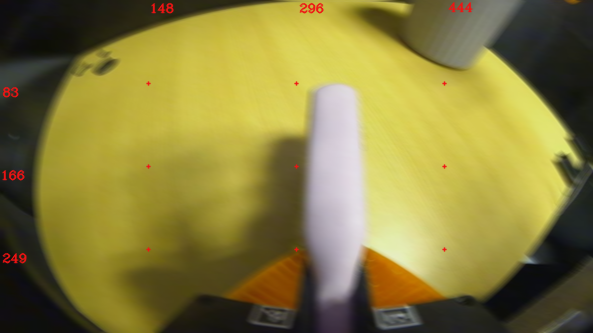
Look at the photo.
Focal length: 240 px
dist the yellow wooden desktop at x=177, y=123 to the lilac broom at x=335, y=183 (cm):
22
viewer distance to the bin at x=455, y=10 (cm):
22
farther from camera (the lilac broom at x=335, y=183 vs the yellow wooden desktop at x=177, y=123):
yellow wooden desktop
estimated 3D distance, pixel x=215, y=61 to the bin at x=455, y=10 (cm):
39
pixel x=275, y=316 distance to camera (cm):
7
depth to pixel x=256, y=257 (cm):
19
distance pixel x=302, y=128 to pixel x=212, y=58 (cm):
20
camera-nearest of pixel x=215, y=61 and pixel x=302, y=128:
pixel x=302, y=128
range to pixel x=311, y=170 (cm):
13
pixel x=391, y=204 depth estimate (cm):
22
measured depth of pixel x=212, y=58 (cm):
30
